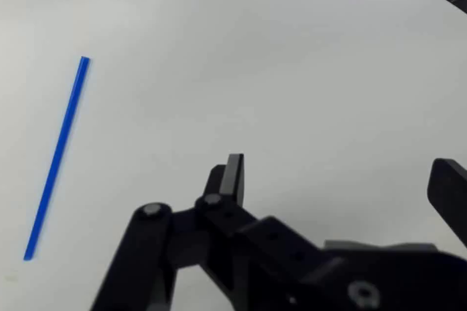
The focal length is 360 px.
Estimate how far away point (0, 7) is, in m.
0.386
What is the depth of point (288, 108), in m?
0.458
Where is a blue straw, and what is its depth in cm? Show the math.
Position in the image: (58, 153)
Edges: (27, 259), (86, 57)
Apparent size = √((86 - 27)² + (259 - 57)²) = 210 px
Actual size ≈ 24.1 cm
Distance from the camera = focal length · actual size / apparent size = 360 · 24.1 / 210 = 41.3 cm
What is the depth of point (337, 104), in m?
0.471
